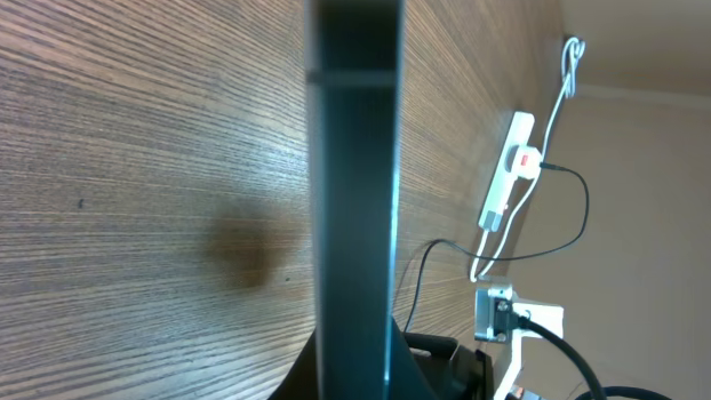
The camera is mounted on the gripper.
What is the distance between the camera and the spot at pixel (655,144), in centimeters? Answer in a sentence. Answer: The camera is separated from the spot at pixel (655,144) by 82.0 centimeters.
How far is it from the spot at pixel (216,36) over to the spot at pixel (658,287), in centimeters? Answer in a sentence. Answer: The Euclidean distance from the spot at pixel (216,36) to the spot at pixel (658,287) measures 99.2 centimeters.
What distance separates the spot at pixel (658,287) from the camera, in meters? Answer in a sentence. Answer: Measured from the camera, the spot at pixel (658,287) is 0.793 meters away.
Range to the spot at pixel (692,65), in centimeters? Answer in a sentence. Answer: The camera is separated from the spot at pixel (692,65) by 71.4 centimeters.
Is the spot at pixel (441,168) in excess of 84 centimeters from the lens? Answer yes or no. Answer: no
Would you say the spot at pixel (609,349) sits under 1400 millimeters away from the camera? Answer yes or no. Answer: yes
